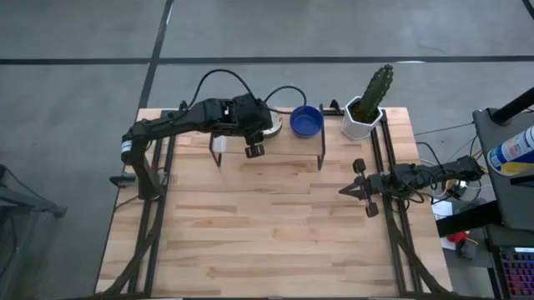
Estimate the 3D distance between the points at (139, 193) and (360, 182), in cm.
76.5
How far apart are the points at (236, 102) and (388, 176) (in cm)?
53.4
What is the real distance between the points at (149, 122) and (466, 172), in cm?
97.2
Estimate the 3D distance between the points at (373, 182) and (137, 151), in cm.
66.5
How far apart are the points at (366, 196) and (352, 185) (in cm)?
5.5
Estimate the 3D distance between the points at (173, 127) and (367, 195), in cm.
62.4
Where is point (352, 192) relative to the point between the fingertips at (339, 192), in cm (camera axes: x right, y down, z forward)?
3.9, -0.2, -1.5
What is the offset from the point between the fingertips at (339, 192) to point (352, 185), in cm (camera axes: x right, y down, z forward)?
4.1, -2.3, -0.9
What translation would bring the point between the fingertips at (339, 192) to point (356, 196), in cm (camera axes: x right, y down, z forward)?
5.9, 1.5, 0.4
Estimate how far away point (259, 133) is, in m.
0.776
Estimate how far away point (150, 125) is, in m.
0.638
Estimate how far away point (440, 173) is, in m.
0.853
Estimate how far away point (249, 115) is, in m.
0.625
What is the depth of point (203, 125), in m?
0.610
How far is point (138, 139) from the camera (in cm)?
63.8
